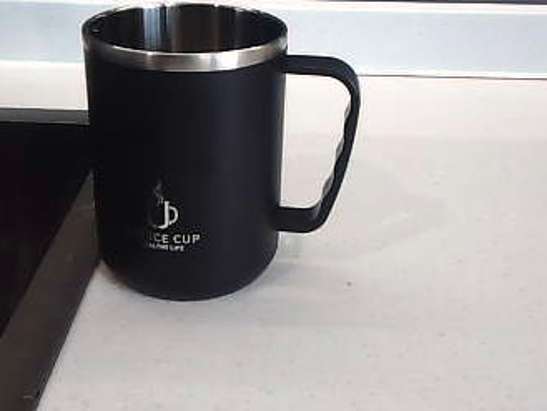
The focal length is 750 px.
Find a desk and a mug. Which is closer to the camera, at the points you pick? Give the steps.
Desk: pixel (502, 310), depth ≈ 32.6 cm
Mug: pixel (188, 167), depth ≈ 27.6 cm
Comparison: 27.6 < 32.6
Closer: mug
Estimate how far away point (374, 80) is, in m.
0.598
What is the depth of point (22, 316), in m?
0.308
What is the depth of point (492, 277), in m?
0.349
